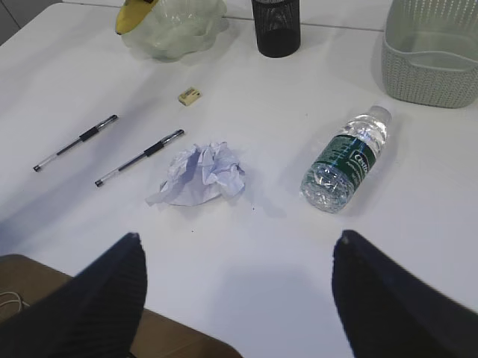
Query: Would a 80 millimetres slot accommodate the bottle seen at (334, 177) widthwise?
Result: Yep
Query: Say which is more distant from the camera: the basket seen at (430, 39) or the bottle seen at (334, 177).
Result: The basket
